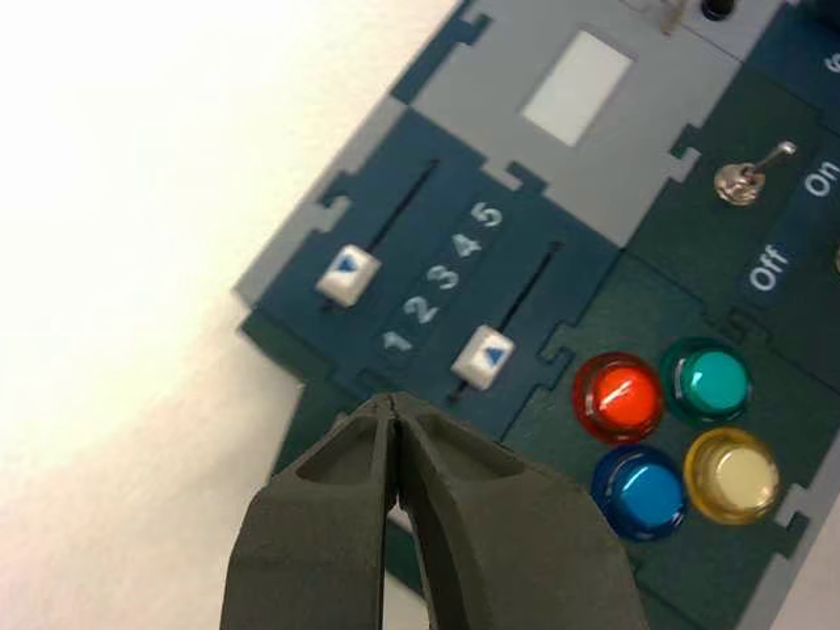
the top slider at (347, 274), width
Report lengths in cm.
Probably around 1.5 cm.
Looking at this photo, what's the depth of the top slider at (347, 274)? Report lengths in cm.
The top slider at (347, 274) sits about 19.3 cm away.
